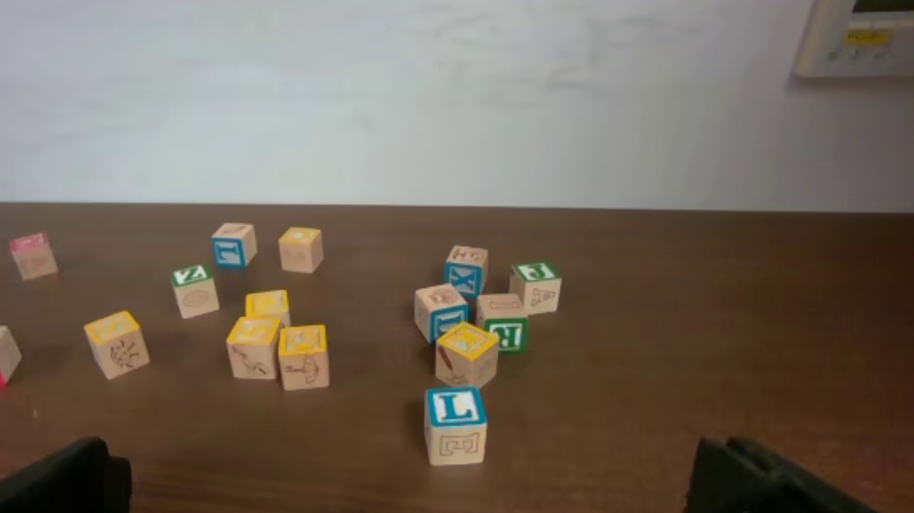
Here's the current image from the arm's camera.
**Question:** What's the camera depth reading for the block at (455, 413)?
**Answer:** The picture puts the block at (455, 413) at a depth of 299 mm.

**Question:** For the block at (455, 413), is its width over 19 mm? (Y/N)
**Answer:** Y.

